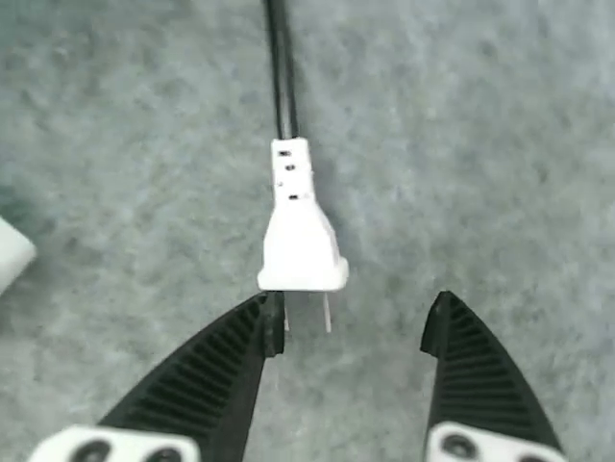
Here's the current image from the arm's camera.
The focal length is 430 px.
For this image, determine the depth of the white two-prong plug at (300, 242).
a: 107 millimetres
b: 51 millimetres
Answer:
a
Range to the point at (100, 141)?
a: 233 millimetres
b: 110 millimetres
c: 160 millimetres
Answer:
b
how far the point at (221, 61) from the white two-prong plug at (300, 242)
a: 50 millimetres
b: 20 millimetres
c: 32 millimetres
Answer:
a
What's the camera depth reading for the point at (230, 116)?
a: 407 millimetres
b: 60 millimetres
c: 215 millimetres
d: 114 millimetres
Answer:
d
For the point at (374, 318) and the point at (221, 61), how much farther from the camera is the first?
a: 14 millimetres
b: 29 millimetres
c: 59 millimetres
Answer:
b
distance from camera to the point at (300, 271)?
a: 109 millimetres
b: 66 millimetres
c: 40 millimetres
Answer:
a
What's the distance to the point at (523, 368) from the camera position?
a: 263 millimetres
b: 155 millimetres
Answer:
b
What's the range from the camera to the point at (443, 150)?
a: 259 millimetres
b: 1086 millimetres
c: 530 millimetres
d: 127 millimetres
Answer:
d
